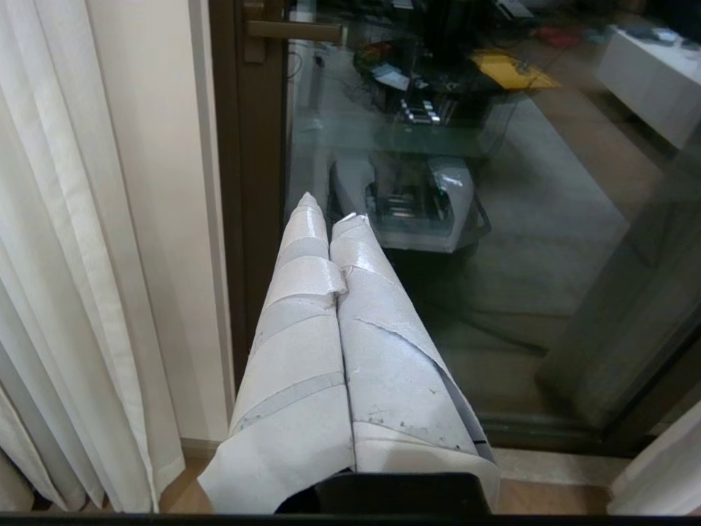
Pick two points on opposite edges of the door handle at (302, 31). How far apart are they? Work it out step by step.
Physical size: about 11.8 cm
Opposite edges: (244, 31), (342, 31)
Apparent size = 342 - 244 = 98 px
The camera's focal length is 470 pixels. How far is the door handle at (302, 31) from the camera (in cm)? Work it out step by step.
Depth = focal length * physical size / apparent size = 470 * 11.8 / 98 = 56.6 cm
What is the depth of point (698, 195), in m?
0.760
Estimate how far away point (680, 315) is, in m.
0.935
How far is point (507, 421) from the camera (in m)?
1.228
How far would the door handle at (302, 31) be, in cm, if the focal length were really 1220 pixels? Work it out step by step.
Depth = focal length * physical size / apparent size = 1220 * 11.8 / 98 = 146.9 cm
